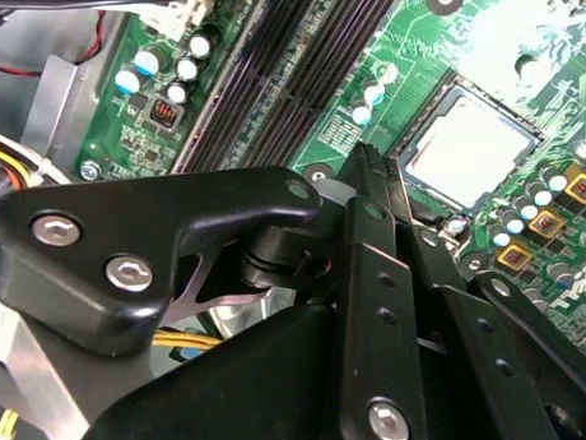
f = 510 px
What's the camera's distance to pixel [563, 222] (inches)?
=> Around 7 inches
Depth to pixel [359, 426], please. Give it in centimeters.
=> Around 6 centimeters
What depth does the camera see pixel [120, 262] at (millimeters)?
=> Around 75 millimeters
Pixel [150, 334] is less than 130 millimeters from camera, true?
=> Yes
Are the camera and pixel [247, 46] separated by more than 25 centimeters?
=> No
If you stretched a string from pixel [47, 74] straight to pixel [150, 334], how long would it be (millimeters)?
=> Around 143 millimeters
